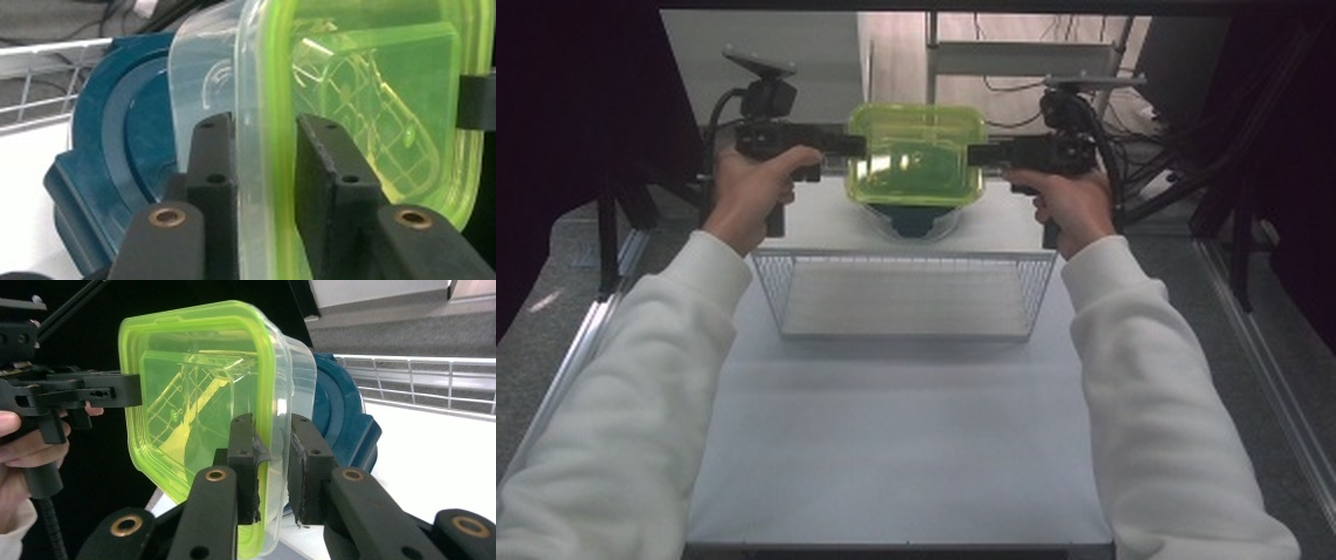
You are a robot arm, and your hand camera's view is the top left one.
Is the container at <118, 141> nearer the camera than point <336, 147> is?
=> no
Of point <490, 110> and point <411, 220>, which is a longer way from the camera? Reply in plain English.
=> Of point <490, 110> and point <411, 220>, the one farther from the camera is point <490, 110>.
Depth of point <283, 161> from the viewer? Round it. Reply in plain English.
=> From the lens, point <283, 161> is about 4 inches away.
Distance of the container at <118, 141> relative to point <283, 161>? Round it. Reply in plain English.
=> distance from point <283, 161> to the container at <118, 141> is roughly 4 inches
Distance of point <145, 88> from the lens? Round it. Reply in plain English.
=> Point <145, 88> appears at a camera distance of 8 inches.
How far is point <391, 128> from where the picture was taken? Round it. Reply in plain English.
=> In camera coordinates, point <391, 128> has a depth of 8 inches.
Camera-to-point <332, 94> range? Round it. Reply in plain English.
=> Relative to the camera, point <332, 94> sits at a depth of 7 inches.
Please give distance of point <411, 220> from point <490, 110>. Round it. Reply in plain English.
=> Point <490, 110> lies at a distance from point <411, 220> of about 6 inches.
